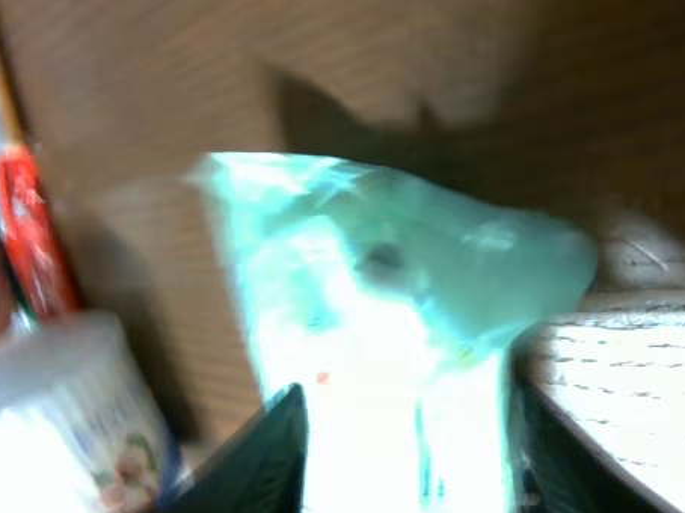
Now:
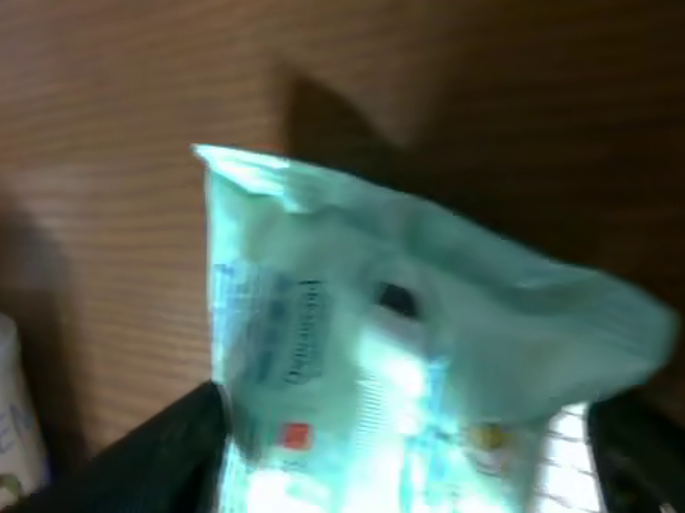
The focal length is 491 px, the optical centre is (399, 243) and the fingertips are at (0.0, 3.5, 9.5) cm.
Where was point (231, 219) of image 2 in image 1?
[246, 210]
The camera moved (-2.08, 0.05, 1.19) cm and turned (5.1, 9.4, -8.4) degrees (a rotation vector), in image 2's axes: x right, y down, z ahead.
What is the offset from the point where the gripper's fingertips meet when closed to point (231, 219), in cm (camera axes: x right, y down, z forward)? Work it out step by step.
Match in image 1: (246, 210)
Lens distortion: small
With the camera's turn undone = (246, 210) rotated by (-5.1, -9.4, 8.4) degrees = (157, 223)
Shift in x = 157 - 231 = -74 px
Pixels from centre = 157 - 399 = -242 px
Depth = (focal length × move right - pixels from centre × move ahead) / shift = (491 × (-2.08) - (-242) × 1.19) / (-74) = (-1021.28 - (-287.98)) / (-74) = -733.3 / (-74) = 9.9 cm
Right of the camera = (x - centre x) × depth / focal length = (231 - 399) × 9.9 / 491 = -3.4 cm
Down from the camera = (y - centre y) × depth / focal length = (219 - 243) × 9.9 / 491 = -0.5 cm
Offset = (right, down, depth) - fingertips = (-3.4, -0.5, 9.9) - (0.0, 3.5, 9.5) = (-3.4, -4.0, 0.4) cm
Between the fingers? no
